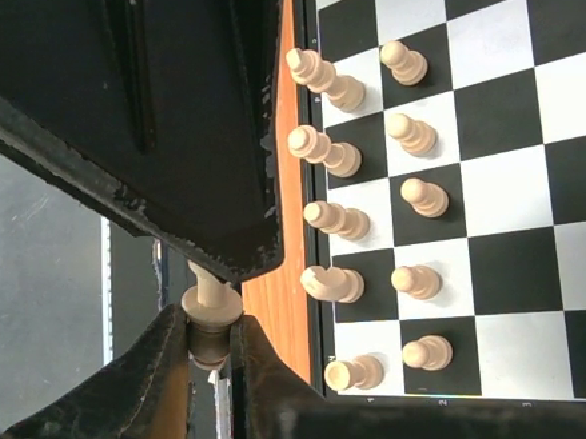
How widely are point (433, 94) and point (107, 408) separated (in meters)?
0.247

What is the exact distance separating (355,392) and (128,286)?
0.670 ft

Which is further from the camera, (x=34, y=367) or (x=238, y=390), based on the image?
(x=34, y=367)

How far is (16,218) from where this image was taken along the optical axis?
515mm

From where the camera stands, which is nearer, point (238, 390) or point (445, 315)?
point (238, 390)

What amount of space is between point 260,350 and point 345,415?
7.8 centimetres

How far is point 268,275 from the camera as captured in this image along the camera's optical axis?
35.3cm

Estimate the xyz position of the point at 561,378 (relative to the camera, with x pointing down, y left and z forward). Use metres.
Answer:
(0.065, -0.108, 0.240)

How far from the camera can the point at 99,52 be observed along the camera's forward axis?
8.1 cm

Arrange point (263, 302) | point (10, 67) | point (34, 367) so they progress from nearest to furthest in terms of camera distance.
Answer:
point (10, 67)
point (263, 302)
point (34, 367)

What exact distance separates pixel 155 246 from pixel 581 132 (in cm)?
27.1

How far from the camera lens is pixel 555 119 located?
25.9 cm

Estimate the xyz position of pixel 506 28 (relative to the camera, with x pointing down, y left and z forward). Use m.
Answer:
(-0.086, -0.096, 0.277)

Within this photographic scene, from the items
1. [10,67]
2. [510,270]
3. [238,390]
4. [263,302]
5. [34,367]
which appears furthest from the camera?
[34,367]

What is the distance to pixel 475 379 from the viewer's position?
0.258 meters

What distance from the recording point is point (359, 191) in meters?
0.304

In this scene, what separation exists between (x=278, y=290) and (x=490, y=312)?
13.0 centimetres

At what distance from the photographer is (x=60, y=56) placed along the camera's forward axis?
77 mm

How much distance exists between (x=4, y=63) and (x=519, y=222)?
0.232 m

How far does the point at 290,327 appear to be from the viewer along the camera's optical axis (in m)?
0.339

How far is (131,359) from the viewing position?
103 millimetres

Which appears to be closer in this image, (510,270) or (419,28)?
(510,270)

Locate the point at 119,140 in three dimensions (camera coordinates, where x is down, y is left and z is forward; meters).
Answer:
(-0.012, 0.026, 0.086)
